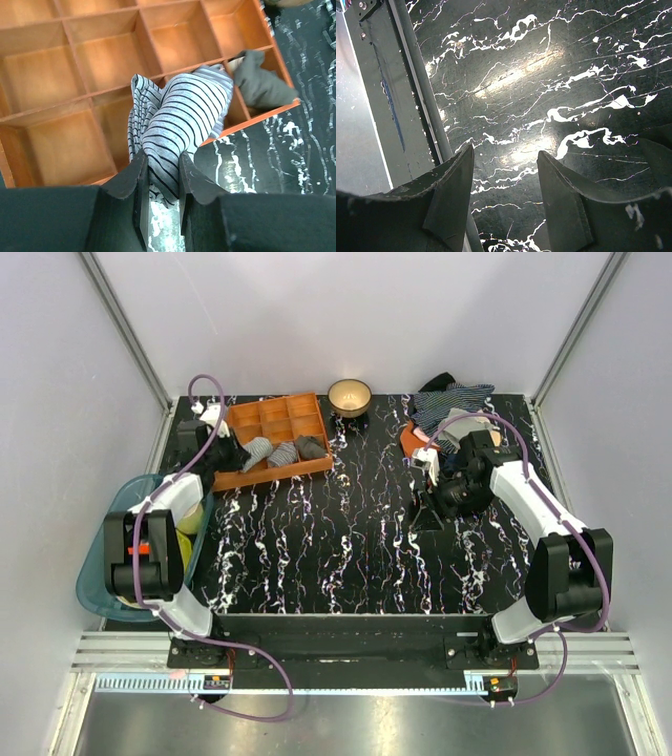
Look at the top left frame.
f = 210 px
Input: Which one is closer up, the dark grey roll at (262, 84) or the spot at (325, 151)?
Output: dark grey roll at (262, 84)
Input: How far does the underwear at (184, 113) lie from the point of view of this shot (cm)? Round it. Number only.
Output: 14
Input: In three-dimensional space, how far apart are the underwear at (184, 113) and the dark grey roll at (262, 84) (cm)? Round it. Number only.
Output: 17
